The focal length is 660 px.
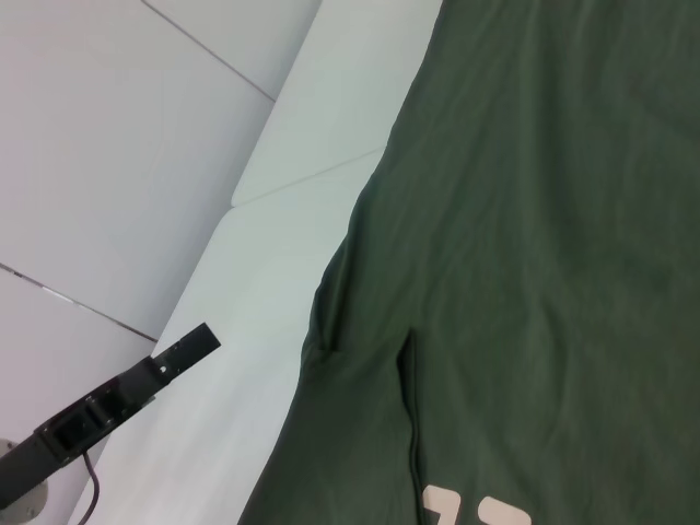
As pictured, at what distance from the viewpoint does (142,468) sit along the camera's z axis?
68.6cm

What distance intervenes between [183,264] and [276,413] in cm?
45.4

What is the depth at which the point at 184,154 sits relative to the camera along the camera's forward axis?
93.1 centimetres

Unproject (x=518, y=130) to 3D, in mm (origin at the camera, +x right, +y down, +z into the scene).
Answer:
(111, -92, 455)

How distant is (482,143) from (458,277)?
4.53 inches

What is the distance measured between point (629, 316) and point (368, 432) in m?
0.177

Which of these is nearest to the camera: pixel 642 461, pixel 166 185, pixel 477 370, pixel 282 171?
pixel 642 461

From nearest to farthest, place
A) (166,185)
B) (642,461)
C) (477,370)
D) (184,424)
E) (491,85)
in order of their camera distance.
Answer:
(642,461), (477,370), (491,85), (184,424), (166,185)

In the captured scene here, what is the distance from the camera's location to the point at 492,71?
1.720 ft

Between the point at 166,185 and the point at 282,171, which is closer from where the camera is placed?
the point at 282,171

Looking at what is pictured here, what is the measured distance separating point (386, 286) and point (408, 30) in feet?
1.145

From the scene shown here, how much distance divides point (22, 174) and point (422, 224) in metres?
0.571

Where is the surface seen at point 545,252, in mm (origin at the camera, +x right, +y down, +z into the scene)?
(107, -7, 377)

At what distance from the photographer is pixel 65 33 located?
84.9cm

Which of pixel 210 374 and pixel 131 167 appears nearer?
pixel 210 374

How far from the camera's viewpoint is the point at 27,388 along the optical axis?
82.3 cm

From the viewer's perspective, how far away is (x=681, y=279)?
301mm

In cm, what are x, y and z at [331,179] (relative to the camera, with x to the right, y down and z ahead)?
(-2.5, -8.7, 67.7)

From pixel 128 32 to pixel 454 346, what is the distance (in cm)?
71.1

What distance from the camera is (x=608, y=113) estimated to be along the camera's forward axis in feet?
1.295

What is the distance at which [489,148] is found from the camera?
47.6 cm

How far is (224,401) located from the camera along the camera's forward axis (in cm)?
61.3

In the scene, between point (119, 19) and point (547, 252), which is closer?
point (547, 252)
